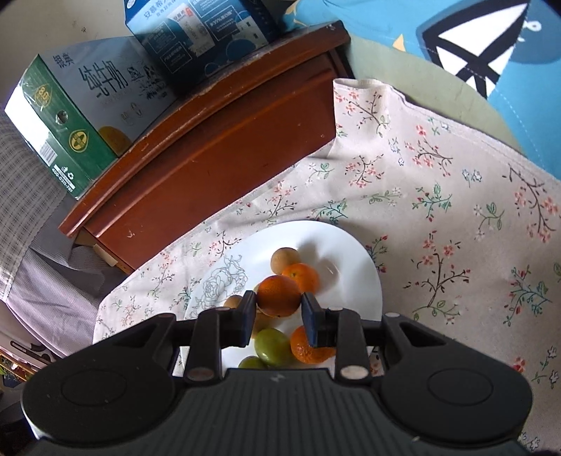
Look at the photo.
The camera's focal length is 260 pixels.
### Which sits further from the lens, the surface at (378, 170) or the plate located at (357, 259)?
surface at (378, 170)

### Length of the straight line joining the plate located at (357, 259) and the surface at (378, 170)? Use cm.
12.7

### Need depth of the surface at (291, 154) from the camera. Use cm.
34.1

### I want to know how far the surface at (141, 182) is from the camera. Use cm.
31.4

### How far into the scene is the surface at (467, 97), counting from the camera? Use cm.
12.5

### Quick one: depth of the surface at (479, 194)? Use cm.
16.2

